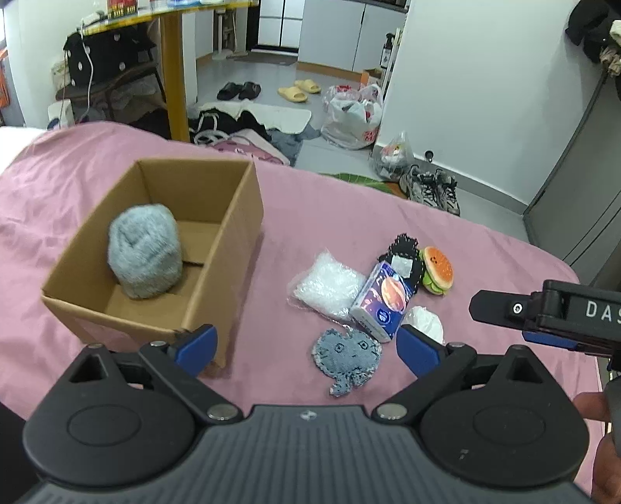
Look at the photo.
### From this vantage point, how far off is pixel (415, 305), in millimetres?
About 308 millimetres.

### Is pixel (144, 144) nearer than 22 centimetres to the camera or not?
No.

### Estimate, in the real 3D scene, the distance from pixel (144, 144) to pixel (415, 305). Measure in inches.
roughly 20.4 inches

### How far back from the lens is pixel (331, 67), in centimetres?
About 202.6 centimetres.

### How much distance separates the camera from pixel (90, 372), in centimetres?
It's roughly 7.1 centimetres from the lens.

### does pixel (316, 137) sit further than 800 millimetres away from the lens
Yes.

